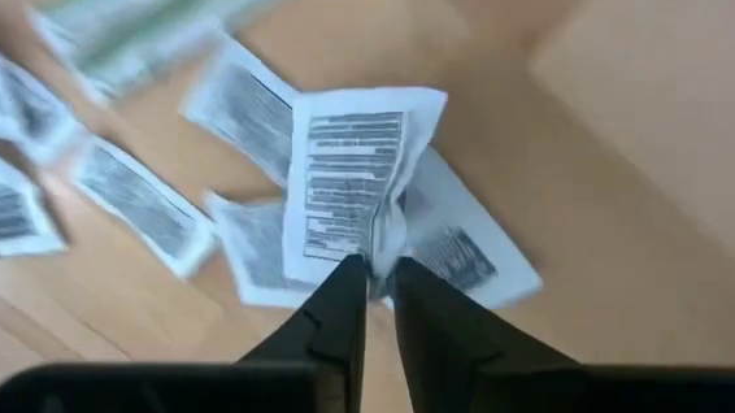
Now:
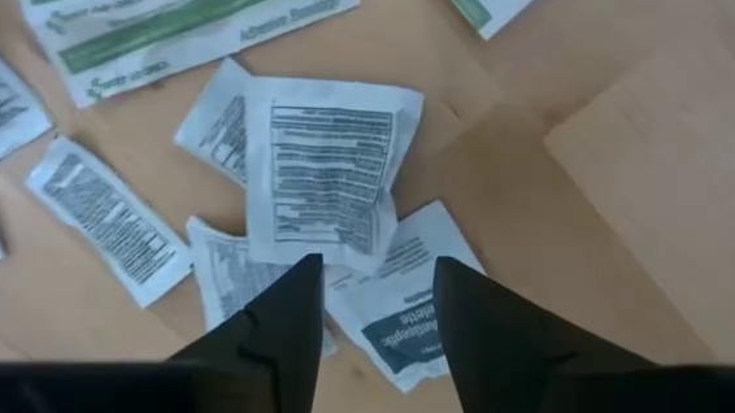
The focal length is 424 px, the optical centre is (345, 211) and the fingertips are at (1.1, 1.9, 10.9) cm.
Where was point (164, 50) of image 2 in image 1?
[157, 44]
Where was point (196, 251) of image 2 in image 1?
[219, 225]
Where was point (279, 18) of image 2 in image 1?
out of view
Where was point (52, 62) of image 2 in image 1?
[69, 69]
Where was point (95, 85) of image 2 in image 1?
[107, 85]
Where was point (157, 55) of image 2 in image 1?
[153, 50]
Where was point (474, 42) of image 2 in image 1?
out of view
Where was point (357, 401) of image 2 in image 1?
[384, 352]
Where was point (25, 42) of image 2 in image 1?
[43, 52]
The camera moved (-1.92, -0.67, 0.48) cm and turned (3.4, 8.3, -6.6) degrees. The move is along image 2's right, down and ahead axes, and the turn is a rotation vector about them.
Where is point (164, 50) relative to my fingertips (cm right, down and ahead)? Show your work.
Same point in image 1: (157, 44)
Lens distortion: small
Without the rotation = (157, 44) rotated by (-3.4, -8.3, 6.6) degrees = (105, 36)
Parallax in x = 105 − 164 = -59 px
Pixels from centre = 105 − 345 = -240 px
Depth = (focal length × move right − pixels from centre × move ahead) / parallax = (424 × (-1.92) − (-240) × 0.48) / (-59) = (-814.08 − (-115.2)) / (-59) = -698.88 / (-59) = 11.8 cm
Right of the camera = (x − centre x) × depth / focal length = (164 − 345) × 11.8 / 424 = -5.0 cm
Down from the camera = (y − centre y) × depth / focal length = (50 − 211) × 11.8 / 424 = -4.5 cm
Offset = (right, down, depth) − fingertips = (-5.0, -4.5, 11.8) − (1.1, 1.9, 10.9) = (-6.1, -6.4, 0.9) cm
If I closed now, would that point be between the fingertips? no
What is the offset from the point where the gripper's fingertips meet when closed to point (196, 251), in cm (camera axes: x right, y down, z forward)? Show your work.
Same point in image 1: (219, 225)
Lens distortion: small
Without the rotation = (219, 225) rotated by (-3.4, -8.3, 6.6) degrees = (146, 233)
Parallax in x = 146 − 196 = -50 px
Pixels from centre = 146 − 345 = -199 px
Depth = (focal length × move right − pixels from centre × move ahead) / parallax = (424 × (-1.92) − (-199) × 0.48) / (-50) = (-814.08 − (-95.52)) / (-50) = -718.56 / (-50) = 14.4 cm
Right of the camera = (x − centre x) × depth / focal length = (196 − 345) × 14.4 / 424 = -5.1 cm
Down from the camera = (y − centre y) × depth / focal length = (251 − 211) × 14.4 / 424 = 1.4 cm
Offset = (right, down, depth) − fingertips = (-5.1, 1.4, 14.4) − (1.1, 1.9, 10.9) = (-6.2, -0.5, 3.5) cm
If I closed now, would that point be between the fingertips? no
